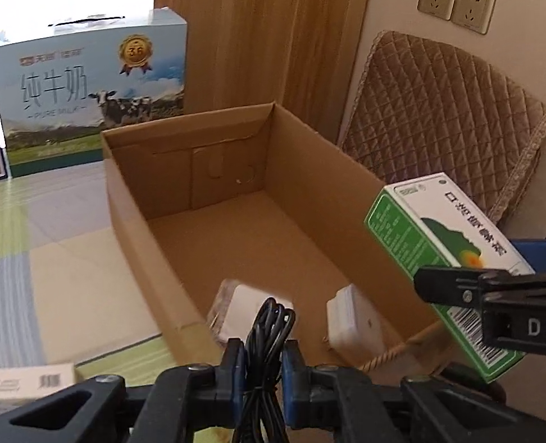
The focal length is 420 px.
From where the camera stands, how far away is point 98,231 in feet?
1.530

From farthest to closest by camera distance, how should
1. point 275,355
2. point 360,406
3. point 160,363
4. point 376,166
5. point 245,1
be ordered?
1. point 376,166
2. point 245,1
3. point 160,363
4. point 275,355
5. point 360,406

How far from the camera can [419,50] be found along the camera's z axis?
74.1 centimetres

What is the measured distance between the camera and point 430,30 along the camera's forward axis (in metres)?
0.757

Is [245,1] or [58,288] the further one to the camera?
[245,1]

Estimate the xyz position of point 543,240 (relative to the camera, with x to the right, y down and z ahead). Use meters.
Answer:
(0.148, 0.008, 0.195)

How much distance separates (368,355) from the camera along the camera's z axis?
0.334 m

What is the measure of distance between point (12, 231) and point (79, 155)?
0.164m

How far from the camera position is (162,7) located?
2.025 ft

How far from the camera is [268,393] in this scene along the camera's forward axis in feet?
0.446

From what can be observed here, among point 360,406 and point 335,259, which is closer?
point 360,406

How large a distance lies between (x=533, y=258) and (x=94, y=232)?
17.39 inches

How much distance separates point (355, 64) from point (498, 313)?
926 mm

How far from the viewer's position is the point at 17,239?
0.436 m

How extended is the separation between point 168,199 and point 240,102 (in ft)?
1.352

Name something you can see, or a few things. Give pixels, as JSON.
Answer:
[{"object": "coiled black cable", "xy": [268, 339]}]

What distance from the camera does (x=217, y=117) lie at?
0.457 meters

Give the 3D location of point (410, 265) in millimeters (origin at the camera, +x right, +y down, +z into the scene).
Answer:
(70, 22, 206)
